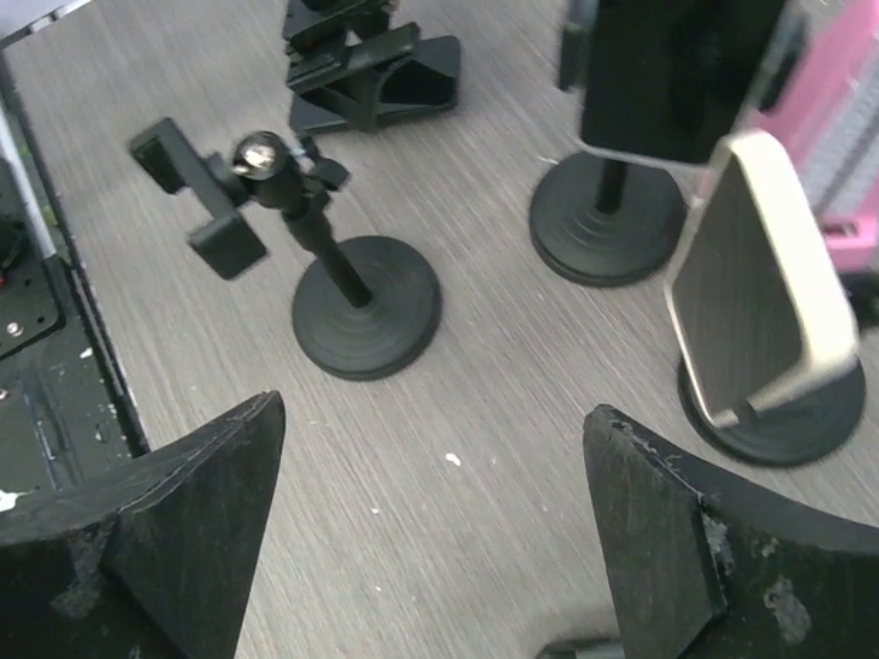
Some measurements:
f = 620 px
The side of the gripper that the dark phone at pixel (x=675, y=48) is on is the right.
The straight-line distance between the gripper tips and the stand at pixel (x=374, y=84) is 0.349 m.
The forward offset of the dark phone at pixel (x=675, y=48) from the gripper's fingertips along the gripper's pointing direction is 0.164 m.
